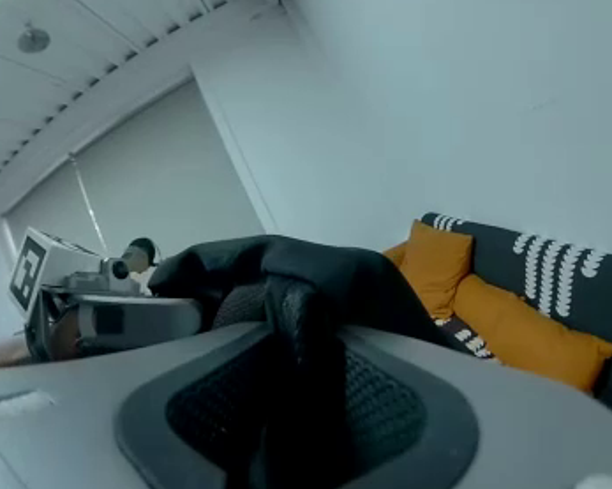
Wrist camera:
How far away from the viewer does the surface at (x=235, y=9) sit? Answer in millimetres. 1730 mm
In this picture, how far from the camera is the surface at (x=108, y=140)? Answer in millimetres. 2222 mm
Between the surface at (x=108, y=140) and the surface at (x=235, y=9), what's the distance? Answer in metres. 1.799 m
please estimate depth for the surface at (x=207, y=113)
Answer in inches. 84.4 in
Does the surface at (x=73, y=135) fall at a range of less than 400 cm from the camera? yes
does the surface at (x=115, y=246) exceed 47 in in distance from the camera yes
